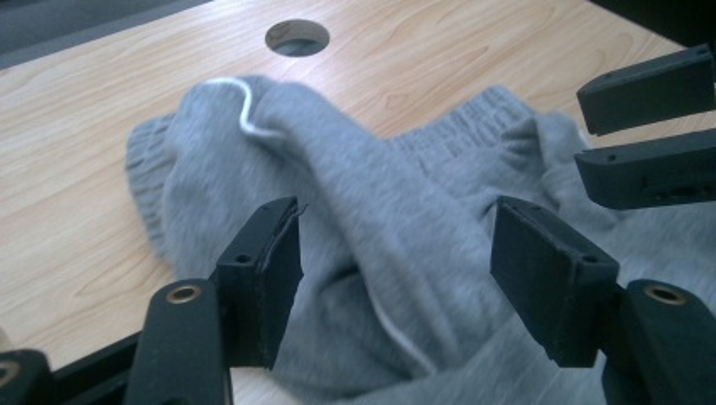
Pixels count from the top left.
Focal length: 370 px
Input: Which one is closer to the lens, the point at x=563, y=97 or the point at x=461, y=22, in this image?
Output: point at x=563, y=97
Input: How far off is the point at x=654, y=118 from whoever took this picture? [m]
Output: 0.141
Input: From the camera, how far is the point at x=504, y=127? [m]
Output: 0.207
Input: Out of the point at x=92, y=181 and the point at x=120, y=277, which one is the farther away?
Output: point at x=92, y=181
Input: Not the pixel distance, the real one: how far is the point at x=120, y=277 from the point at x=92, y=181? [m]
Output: 0.065
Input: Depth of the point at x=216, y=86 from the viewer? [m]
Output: 0.176
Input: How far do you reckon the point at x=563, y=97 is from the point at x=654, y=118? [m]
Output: 0.130
